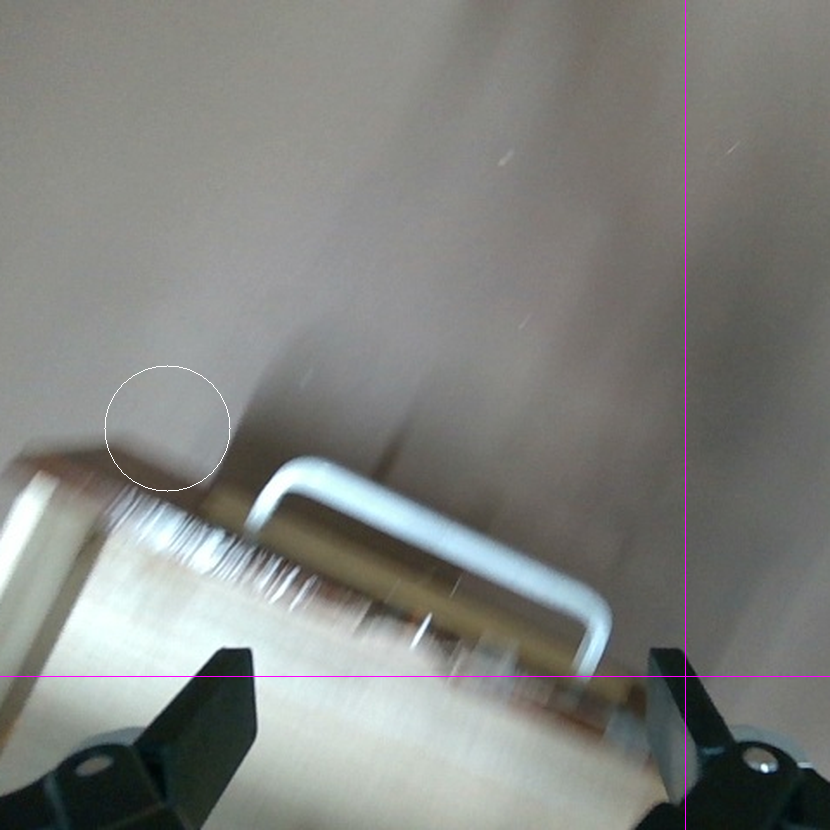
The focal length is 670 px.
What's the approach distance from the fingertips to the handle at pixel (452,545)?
15.4 centimeters
